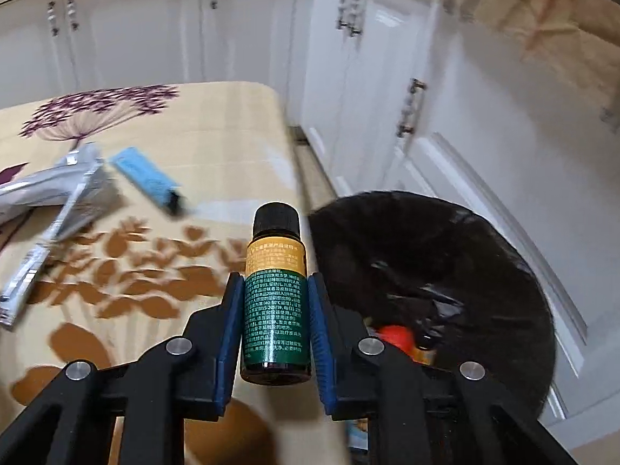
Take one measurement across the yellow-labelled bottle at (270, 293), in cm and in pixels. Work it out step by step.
Physical span ≈ 2.1 cm
Edge pixels: (245, 293), (307, 293)
Span in pixels = 307 − 245 = 62 px
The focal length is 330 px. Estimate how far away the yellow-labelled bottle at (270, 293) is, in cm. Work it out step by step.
Depth = focal length × physical span / span in pixels = 330 × 2.1 / 62 = 11.2 cm
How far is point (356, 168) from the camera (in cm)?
84.0
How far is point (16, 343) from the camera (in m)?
0.121
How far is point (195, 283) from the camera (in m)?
0.159
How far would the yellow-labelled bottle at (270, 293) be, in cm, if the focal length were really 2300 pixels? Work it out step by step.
Depth = focal length × physical span / span in pixels = 2300 × 2.1 / 62 = 77.9 cm
